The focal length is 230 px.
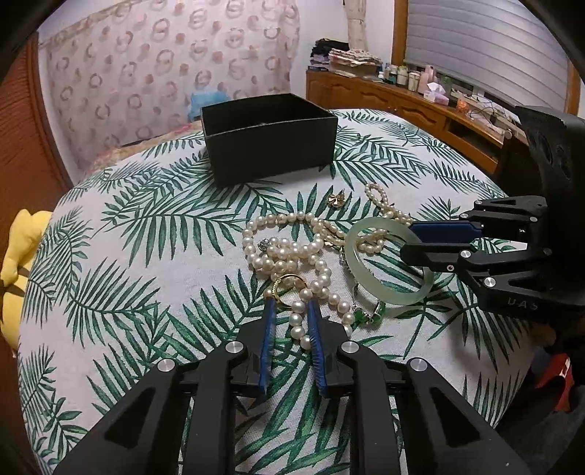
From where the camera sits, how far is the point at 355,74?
129.1 cm

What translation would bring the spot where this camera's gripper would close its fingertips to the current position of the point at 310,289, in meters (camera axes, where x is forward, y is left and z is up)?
(0.004, -0.011, 0.010)

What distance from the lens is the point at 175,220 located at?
0.584 feet

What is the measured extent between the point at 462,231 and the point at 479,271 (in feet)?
0.161

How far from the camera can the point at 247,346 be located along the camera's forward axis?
3.20 inches

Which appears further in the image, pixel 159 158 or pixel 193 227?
pixel 159 158

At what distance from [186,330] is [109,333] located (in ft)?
0.214

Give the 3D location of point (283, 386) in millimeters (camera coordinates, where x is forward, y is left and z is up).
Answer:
(101, 5, -72)

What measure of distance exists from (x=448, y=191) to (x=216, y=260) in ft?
0.855

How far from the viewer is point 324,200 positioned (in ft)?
0.637

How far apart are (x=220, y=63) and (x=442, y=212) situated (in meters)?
2.119

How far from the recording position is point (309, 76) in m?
1.726

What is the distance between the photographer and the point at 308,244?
0.162 meters

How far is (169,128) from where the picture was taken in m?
1.592

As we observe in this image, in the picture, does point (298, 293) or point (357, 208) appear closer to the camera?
point (298, 293)

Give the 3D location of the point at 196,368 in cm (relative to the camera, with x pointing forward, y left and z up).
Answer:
(6.7, 3.4, -4.3)

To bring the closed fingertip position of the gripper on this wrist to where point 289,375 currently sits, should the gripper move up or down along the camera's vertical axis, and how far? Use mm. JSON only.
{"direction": "down", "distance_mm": 32}

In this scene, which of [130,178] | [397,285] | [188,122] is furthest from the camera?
[188,122]

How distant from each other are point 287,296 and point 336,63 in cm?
201.6

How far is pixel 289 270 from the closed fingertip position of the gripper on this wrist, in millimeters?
25

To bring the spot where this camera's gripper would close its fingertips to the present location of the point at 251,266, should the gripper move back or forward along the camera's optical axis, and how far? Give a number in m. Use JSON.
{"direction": "forward", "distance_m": 0.019}

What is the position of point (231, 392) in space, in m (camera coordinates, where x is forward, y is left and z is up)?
(0.062, 0.020, -0.048)

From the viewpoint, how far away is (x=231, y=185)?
0.674 ft

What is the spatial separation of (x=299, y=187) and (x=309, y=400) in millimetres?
174

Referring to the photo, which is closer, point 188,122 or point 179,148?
point 179,148

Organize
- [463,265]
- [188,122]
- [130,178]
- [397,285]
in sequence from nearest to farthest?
[463,265] → [397,285] → [130,178] → [188,122]

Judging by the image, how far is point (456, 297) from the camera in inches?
5.20
